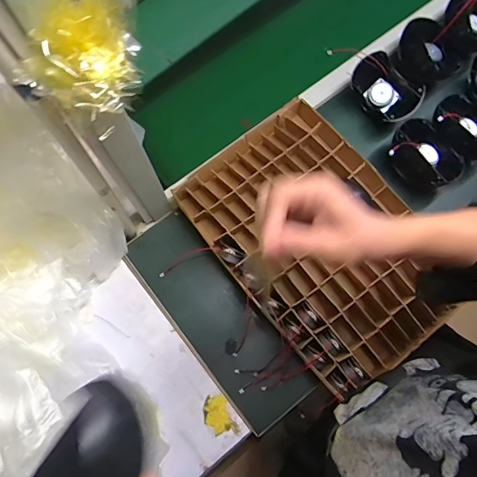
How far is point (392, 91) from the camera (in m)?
0.735
